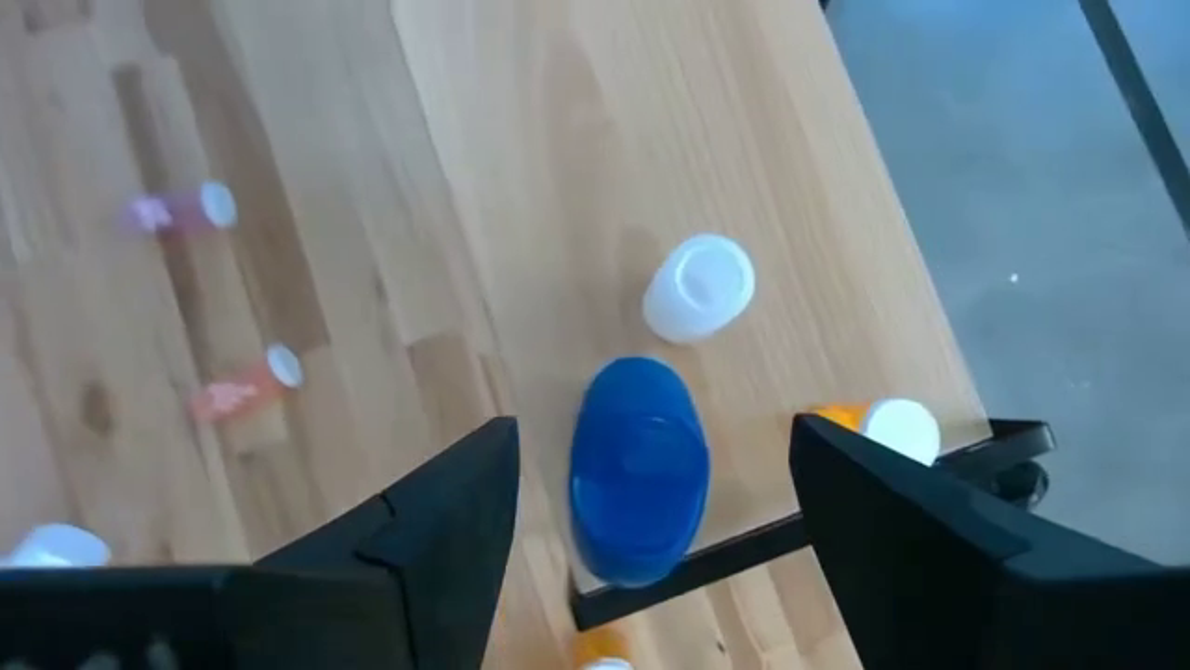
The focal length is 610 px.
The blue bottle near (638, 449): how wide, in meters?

about 0.039 meters

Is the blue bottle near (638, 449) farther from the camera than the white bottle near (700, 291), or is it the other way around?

the white bottle

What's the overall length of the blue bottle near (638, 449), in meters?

about 0.067 meters

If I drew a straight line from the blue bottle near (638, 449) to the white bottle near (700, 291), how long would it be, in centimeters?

about 6.3 centimeters

